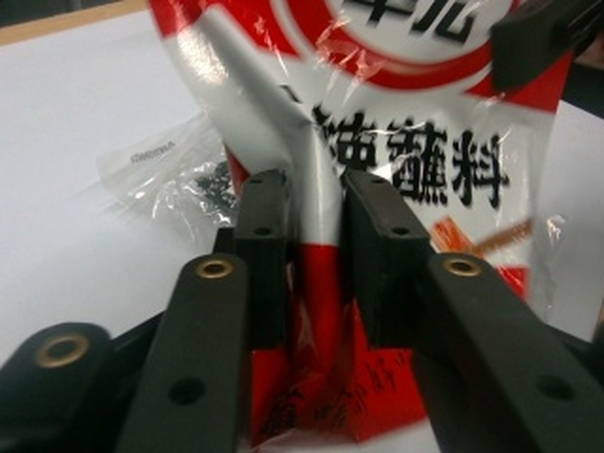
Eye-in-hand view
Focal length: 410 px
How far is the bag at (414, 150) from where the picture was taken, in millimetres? 132 millimetres
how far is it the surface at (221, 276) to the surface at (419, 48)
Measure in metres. 0.098 metres
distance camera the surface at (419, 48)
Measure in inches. 5.0 inches
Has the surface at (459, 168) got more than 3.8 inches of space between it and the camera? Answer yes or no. Yes
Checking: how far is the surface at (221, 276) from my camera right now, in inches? 2.8 inches
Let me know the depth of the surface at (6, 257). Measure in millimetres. 218 millimetres
